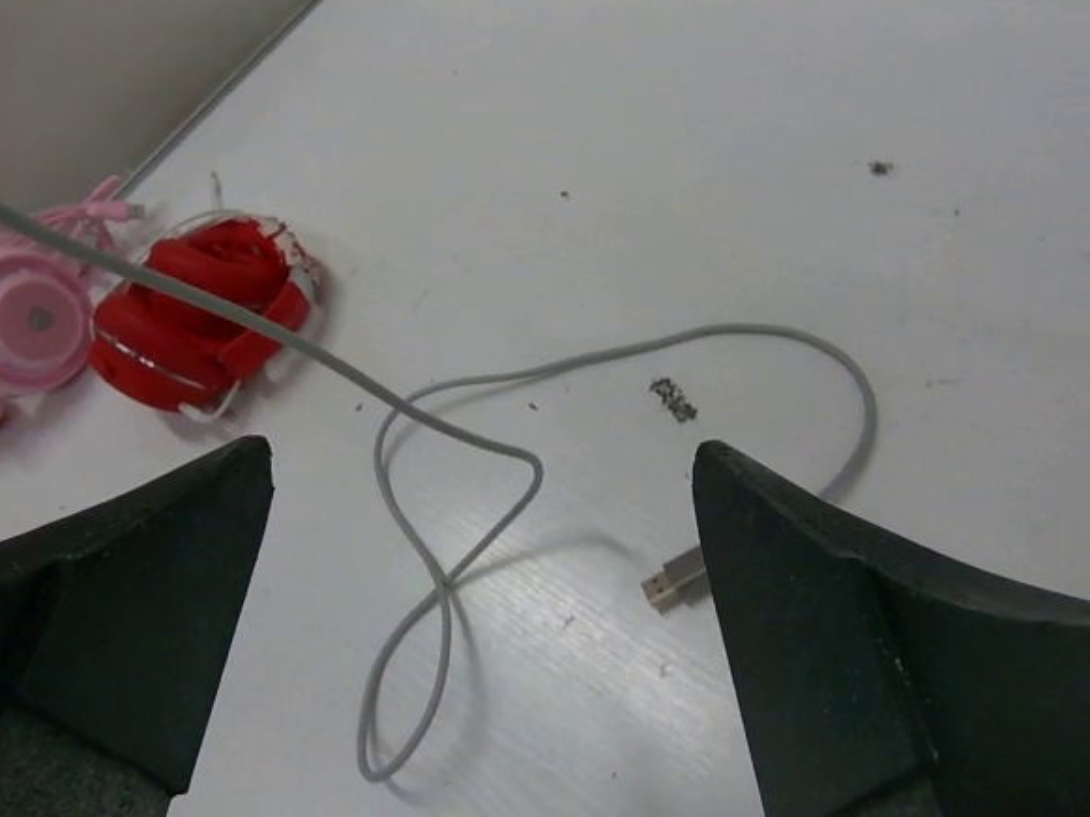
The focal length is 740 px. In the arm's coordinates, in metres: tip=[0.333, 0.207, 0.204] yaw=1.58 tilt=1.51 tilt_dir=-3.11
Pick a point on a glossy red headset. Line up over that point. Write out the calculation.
Glossy red headset: at (163, 353)
Spot straight below the gripper: (663, 674)
Error right in the image ≈ -0.248 m
Error up in the image ≈ 0.177 m
Image right, in the arm's axes = (cos(yaw), sin(yaw)) = (cos(1.58), sin(1.58)) = (-0.009, 1.000)
Image up, in the arm's axes = (-sin(yaw), cos(yaw)) = (-1.000, -0.009)
Move = error right * image right + error up * image up = -0.248 * (-0.009, 1.000) + 0.177 * (-1.000, -0.009) = (-0.175, -0.250) m
Target = tip + move = (0.333, 0.207) + (-0.175, -0.250) = (0.158, -0.043) m
Distance to move = sqrt((-0.175)^2 + (-0.250)^2) = 0.305 m
Lined up already (within 0.02 m)? 0.305 >= 0.02, so no
